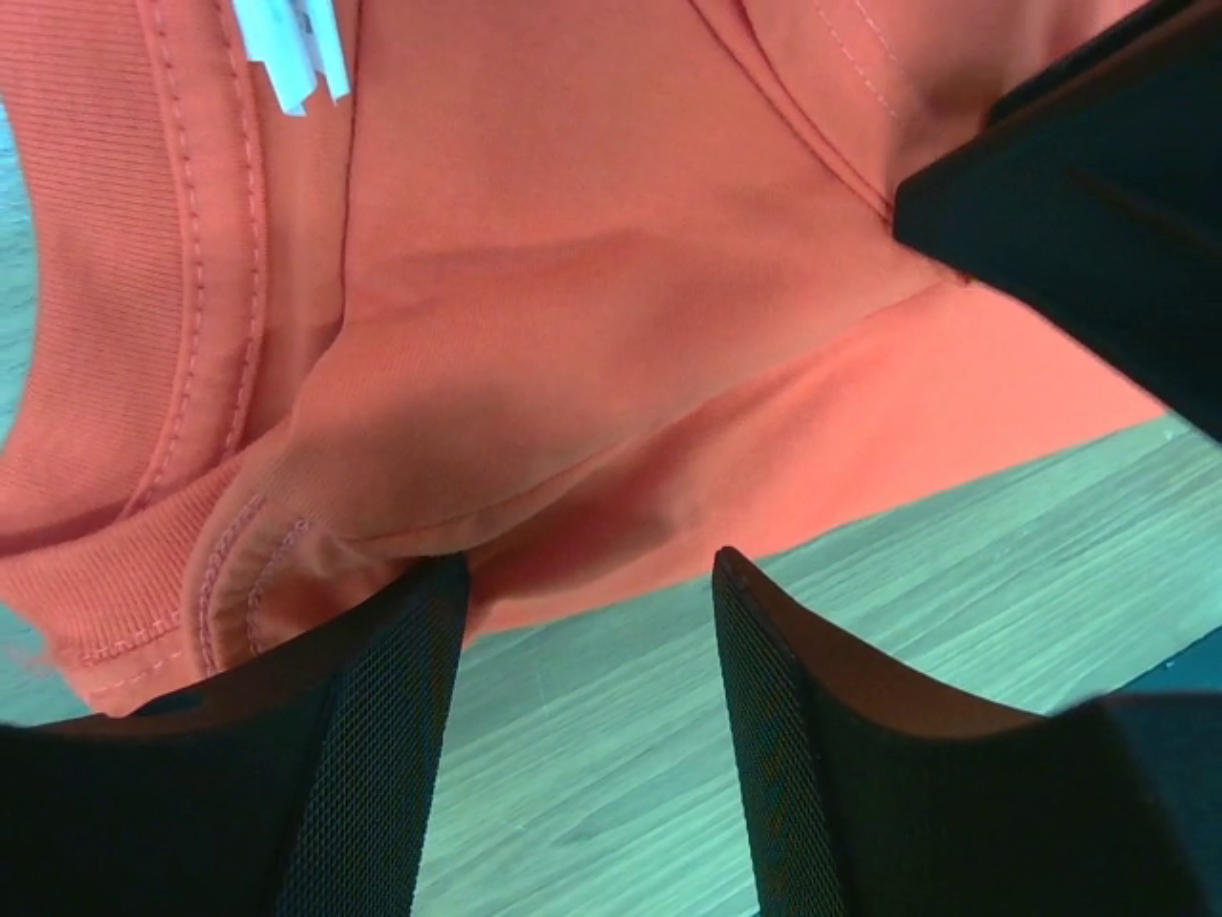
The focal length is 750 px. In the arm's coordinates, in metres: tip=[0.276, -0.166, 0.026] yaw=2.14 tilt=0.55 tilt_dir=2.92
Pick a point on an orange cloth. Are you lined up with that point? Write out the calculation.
Orange cloth: at (562, 306)
Going straight down, the gripper lands at: (575, 549)
Offset right in the picture ≈ -0.003 m
Offset up in the picture ≈ 0.052 m
Picture right, in the arm's axes = (cos(yaw), sin(yaw)) = (cos(2.14), sin(2.14)) = (-0.539, 0.842)
Picture up, in the arm's axes = (-sin(yaw), cos(yaw)) = (-0.842, -0.539)
Move = offset right × picture right + offset up × picture up = -0.003 × (-0.539, 0.842) + 0.052 × (-0.842, -0.539) = (-0.042, -0.031) m
Target = tip + move = (0.276, -0.166) + (-0.042, -0.031) = (0.234, -0.197) m
Length of the move = √((-0.042)² + (-0.031)²) = 0.052 m
Lined up (within 0.02 m)? 0.052 ≥ 0.02, so no
